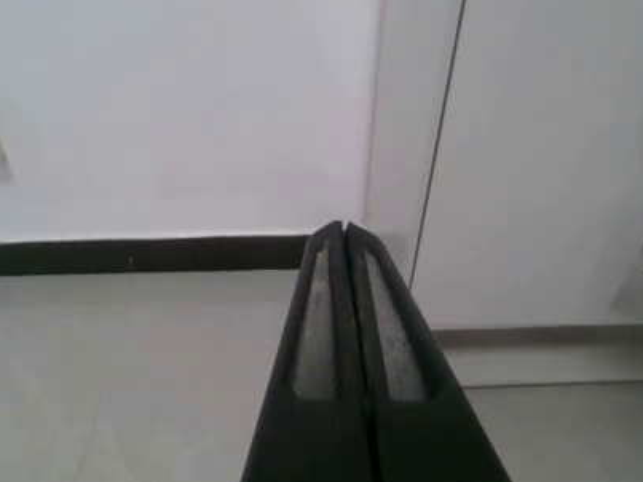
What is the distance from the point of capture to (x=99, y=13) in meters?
0.570

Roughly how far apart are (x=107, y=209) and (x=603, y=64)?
0.613 meters

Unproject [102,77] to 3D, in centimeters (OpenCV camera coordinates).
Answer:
(-26.1, -19.4, 61.1)

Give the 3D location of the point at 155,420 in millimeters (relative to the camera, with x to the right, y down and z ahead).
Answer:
(-205, 220, 619)

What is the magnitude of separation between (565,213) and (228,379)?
0.440 metres

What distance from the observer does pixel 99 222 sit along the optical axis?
732 mm

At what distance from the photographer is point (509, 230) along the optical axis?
19.36 inches

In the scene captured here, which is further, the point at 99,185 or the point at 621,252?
the point at 99,185

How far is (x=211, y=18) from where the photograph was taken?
0.584 meters

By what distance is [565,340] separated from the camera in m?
0.709

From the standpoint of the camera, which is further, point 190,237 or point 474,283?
point 190,237

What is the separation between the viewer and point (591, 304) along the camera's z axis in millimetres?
570

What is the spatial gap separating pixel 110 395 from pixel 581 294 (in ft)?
1.866

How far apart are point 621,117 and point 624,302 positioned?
29.6cm

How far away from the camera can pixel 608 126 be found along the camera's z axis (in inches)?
16.91

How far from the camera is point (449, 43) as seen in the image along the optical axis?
0.371m

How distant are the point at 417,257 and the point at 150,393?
38.4cm

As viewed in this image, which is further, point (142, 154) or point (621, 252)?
point (142, 154)

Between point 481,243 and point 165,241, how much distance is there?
456mm

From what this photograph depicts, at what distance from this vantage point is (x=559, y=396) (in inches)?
26.72

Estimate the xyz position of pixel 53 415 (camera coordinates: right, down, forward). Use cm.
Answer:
(-33.3, 21.6, 61.7)
